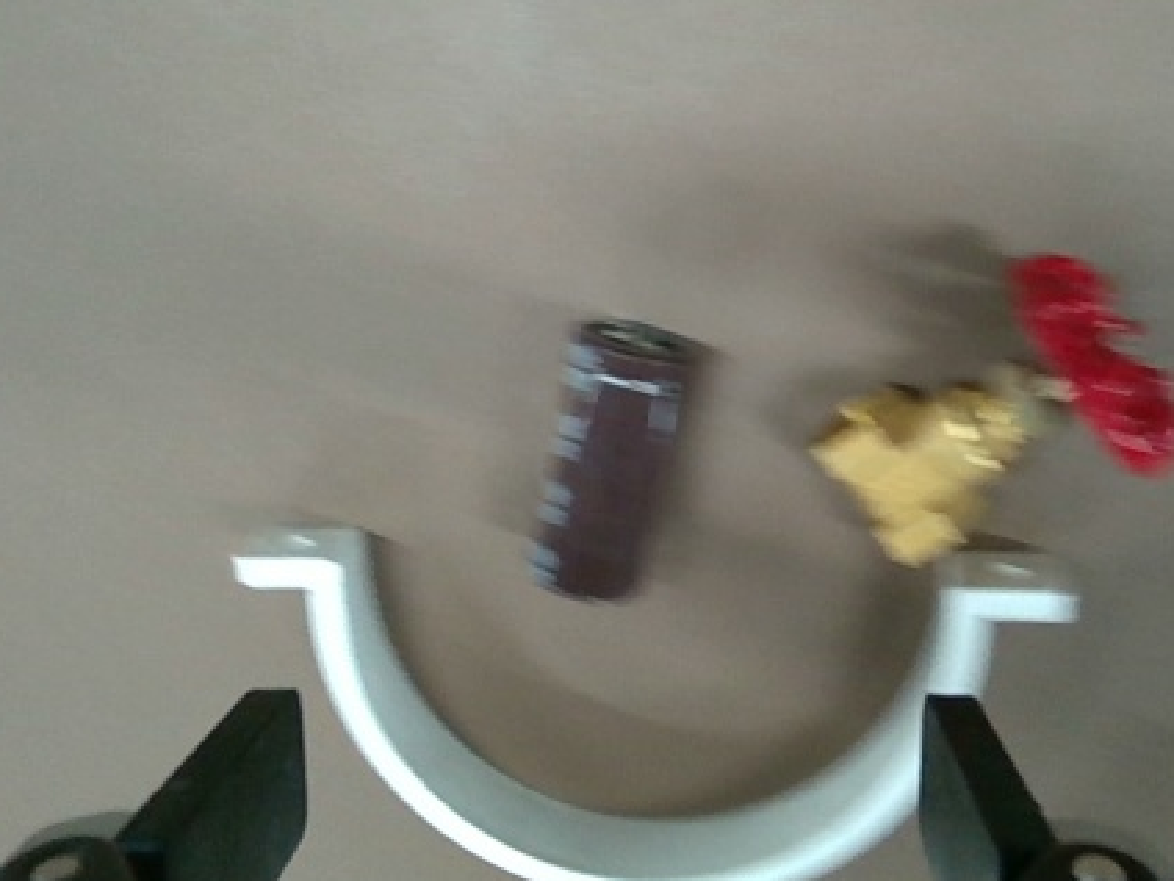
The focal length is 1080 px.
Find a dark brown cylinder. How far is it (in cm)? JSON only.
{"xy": [616, 455], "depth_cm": 24.9}
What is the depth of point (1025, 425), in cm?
23.1
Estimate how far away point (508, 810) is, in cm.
28.3
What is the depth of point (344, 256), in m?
0.268
